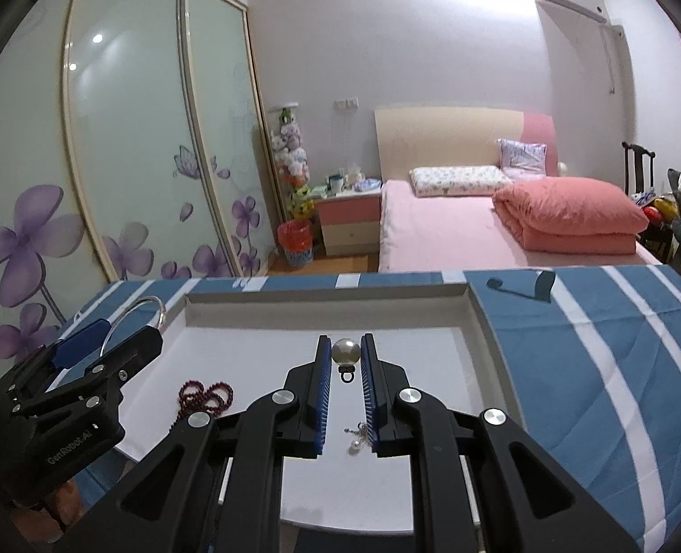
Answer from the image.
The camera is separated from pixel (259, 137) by 1.9 m.
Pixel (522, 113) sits 1.5 m from the camera.
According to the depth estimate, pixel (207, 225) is 1.4 m from the camera.
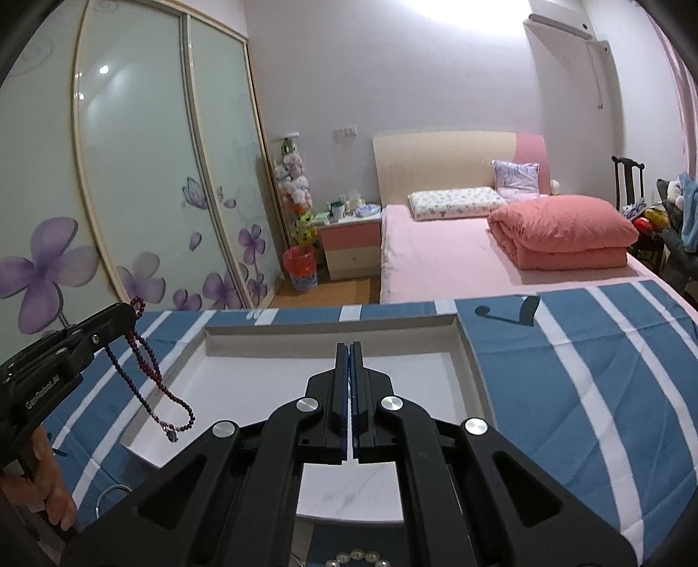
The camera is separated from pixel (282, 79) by 1.7 m.
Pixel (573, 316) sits 0.3 m from the camera.
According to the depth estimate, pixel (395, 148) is 1.8 m from the camera.
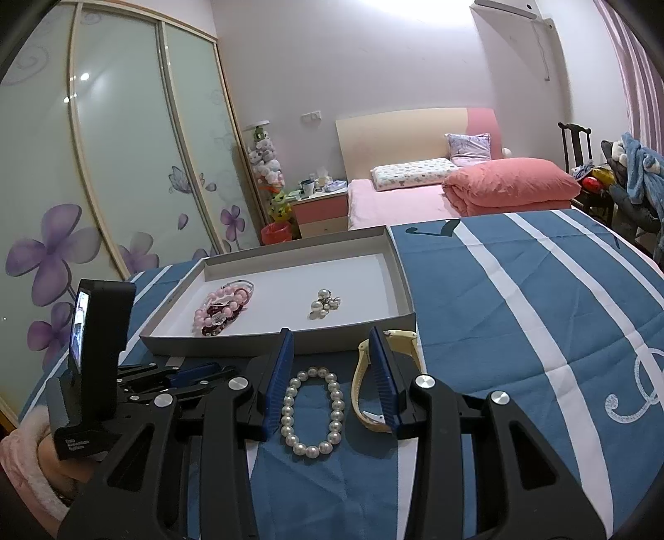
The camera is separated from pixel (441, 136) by 1.8 m.
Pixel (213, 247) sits 1.6 m from the camera.
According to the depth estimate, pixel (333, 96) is 1.8 m from the camera.
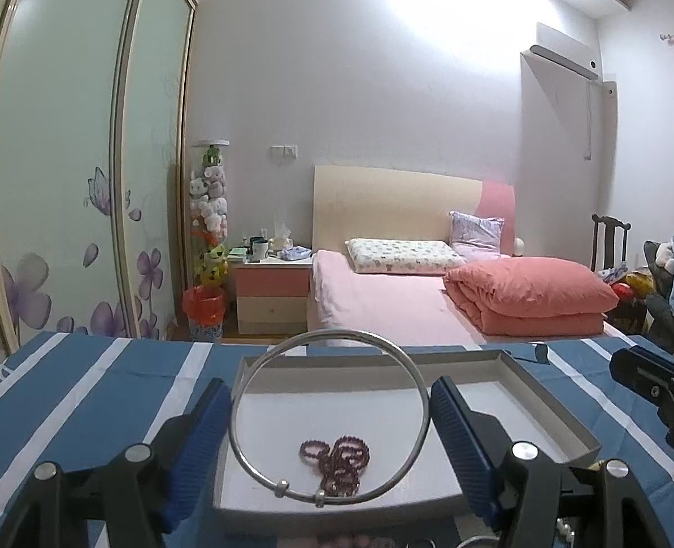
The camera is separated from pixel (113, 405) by 0.3 m.
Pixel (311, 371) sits 0.4 m from the camera.
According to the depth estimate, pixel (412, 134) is 2.2 m from the camera.
